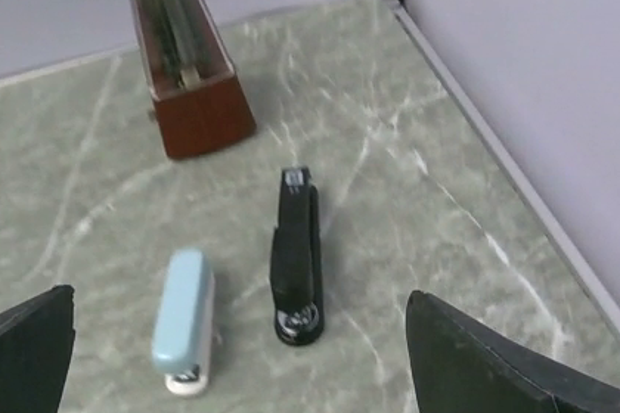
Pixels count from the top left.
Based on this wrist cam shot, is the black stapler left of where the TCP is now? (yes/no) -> No.
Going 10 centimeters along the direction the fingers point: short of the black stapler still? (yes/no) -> Yes.
